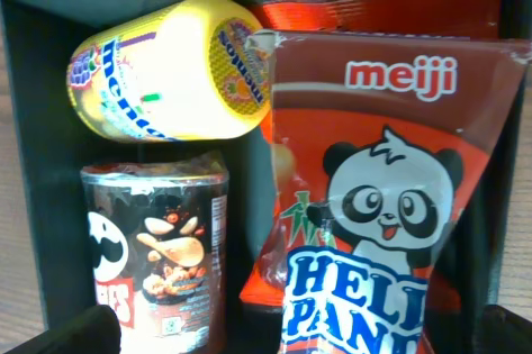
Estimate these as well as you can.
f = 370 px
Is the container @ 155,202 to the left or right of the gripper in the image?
left
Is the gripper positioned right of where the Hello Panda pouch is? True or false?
false
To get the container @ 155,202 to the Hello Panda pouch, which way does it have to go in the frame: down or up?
up
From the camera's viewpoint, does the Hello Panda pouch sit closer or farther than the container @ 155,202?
closer
